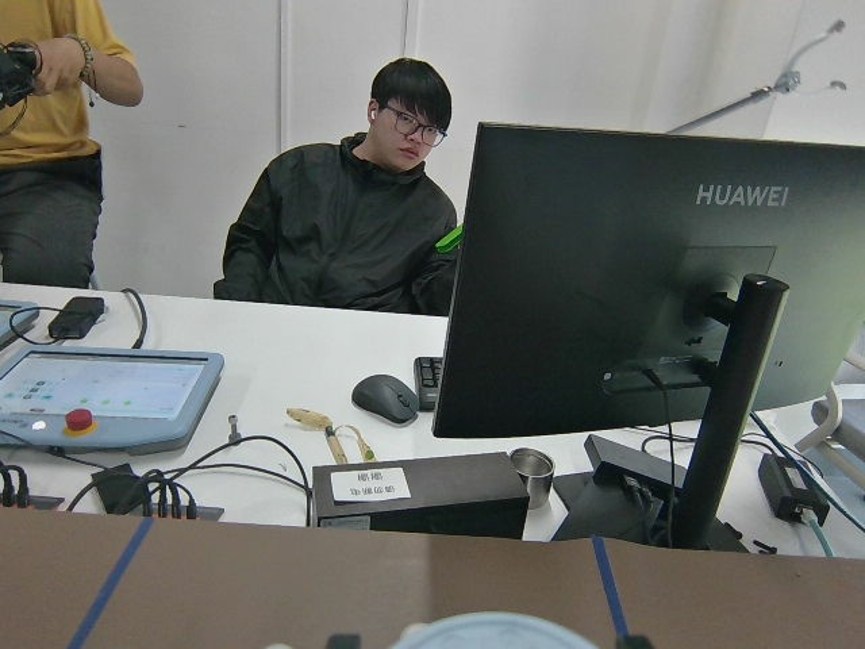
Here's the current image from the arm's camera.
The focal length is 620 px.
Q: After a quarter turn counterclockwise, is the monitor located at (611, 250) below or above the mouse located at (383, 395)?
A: above
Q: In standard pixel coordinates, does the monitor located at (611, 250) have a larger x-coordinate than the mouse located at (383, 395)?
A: yes
